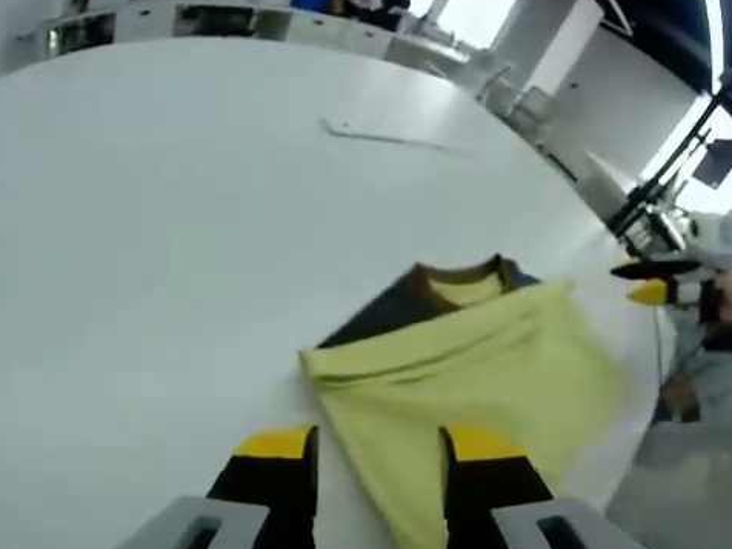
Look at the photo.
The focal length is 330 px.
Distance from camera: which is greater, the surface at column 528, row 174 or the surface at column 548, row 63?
the surface at column 548, row 63
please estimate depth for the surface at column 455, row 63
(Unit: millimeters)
2480 mm
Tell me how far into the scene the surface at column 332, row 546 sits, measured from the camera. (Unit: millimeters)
138 mm
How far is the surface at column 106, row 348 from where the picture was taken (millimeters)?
161 mm
